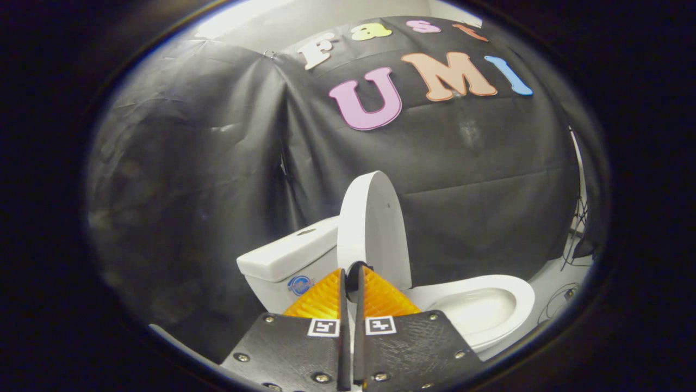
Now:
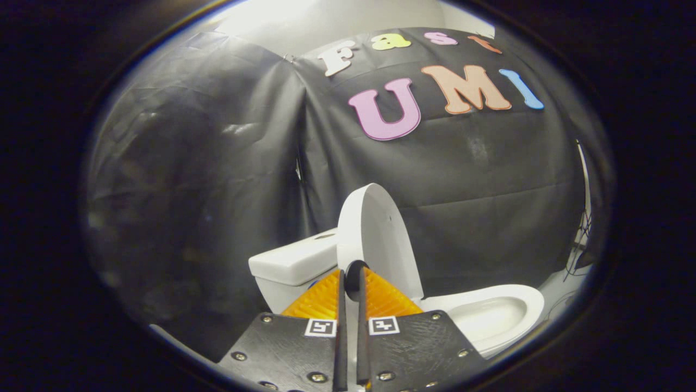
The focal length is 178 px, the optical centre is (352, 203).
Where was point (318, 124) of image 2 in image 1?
[301, 118]
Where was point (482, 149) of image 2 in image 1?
[466, 135]
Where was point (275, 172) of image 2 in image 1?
[259, 170]
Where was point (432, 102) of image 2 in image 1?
[413, 89]
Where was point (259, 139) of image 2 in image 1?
[241, 139]
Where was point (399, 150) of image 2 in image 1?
[382, 139]
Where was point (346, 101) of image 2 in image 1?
[326, 93]
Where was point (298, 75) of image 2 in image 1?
[278, 71]
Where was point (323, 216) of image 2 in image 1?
[311, 210]
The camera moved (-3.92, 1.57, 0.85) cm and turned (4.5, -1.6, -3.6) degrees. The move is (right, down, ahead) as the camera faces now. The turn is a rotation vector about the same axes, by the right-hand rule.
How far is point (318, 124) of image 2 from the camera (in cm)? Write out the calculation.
In image 1: (301, 118)
Lens distortion: too large to triangulate
Depth by eye ≈ 81.6 cm
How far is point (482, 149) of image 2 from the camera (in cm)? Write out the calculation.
In image 1: (466, 135)
Lens distortion: too large to triangulate
Depth by eye ≈ 53.8 cm
